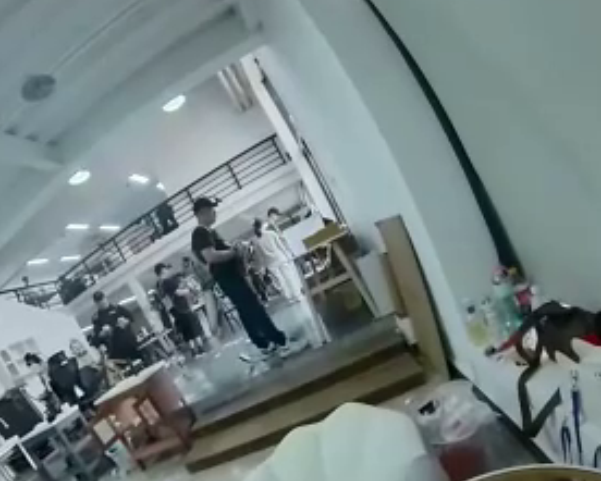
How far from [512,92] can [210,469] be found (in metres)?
2.60

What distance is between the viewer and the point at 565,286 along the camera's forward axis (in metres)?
0.95

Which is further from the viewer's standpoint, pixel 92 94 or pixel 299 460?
pixel 92 94

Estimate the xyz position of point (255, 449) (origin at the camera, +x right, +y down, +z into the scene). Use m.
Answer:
(-0.292, 1.405, 1.932)

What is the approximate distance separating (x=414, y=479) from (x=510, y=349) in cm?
63.6

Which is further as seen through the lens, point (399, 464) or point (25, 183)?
point (25, 183)

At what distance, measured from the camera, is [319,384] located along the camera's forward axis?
7.236 feet

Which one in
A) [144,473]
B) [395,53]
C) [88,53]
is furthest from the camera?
[144,473]

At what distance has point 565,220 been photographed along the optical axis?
2.816 ft

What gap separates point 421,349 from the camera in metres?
2.16

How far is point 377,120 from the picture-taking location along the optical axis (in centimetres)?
136.3

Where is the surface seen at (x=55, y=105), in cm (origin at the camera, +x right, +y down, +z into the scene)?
(-174.6, -111.3, 214.6)

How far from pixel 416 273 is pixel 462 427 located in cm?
87.5

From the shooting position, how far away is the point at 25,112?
6.476ft

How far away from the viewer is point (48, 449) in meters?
2.66

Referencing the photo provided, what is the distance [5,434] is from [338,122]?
5.08 metres

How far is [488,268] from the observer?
4.265 ft

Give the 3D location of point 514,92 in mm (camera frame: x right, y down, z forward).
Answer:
(575, -430, 850)

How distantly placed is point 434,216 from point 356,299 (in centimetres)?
206.2

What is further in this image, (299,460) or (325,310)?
(325,310)

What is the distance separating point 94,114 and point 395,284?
2.69m

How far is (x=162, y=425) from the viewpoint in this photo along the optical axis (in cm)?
232.1

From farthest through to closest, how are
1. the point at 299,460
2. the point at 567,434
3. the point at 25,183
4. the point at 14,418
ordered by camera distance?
the point at 14,418 > the point at 25,183 > the point at 299,460 > the point at 567,434
